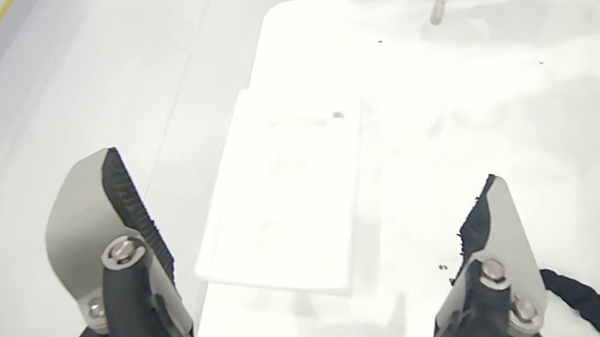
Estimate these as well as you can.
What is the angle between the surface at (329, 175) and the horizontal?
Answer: around 6°
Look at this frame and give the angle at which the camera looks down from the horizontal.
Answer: around 60°
